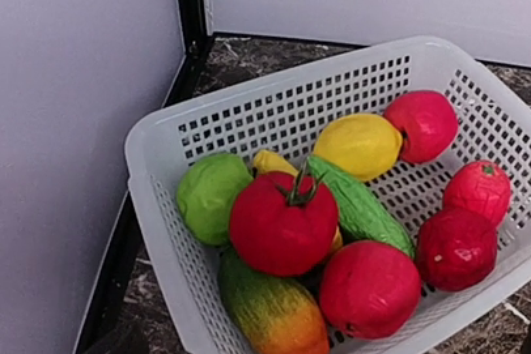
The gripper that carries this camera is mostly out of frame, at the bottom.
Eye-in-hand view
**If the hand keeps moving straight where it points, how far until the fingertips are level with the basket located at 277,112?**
33.0 cm

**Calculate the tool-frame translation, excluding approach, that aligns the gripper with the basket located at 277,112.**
5.3 cm to the left, then 8.9 cm down

